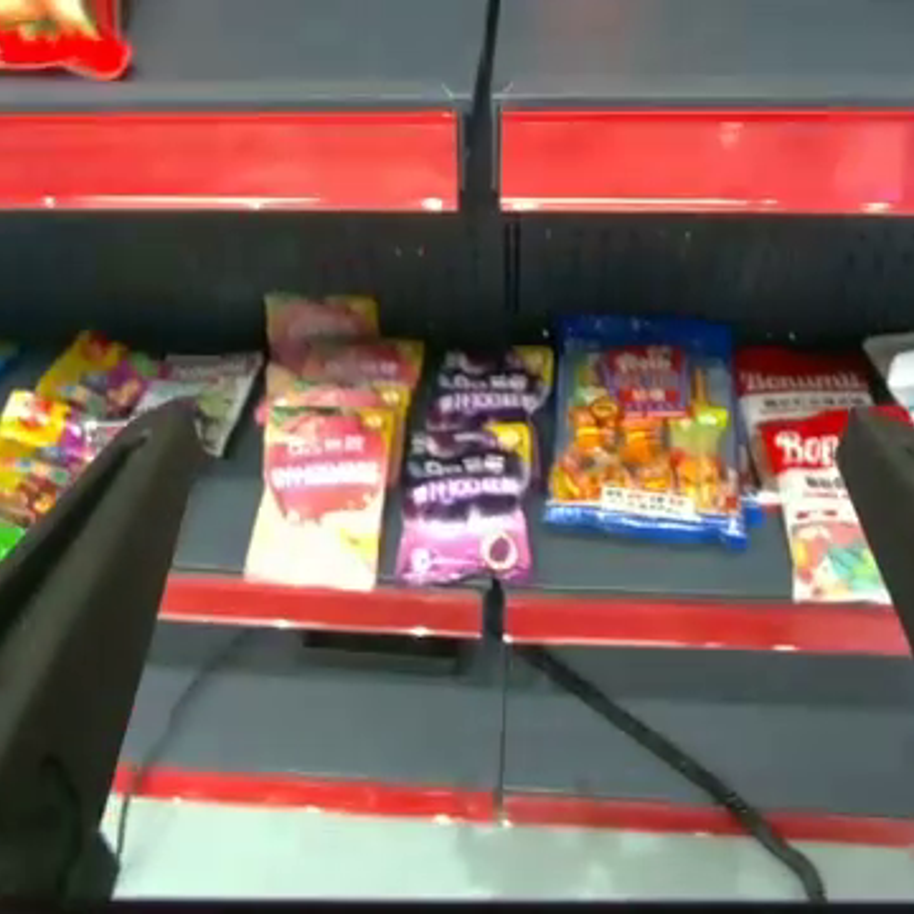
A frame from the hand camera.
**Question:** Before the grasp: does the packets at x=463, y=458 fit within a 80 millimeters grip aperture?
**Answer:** No

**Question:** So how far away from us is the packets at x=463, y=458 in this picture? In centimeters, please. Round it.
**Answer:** About 72 centimeters.

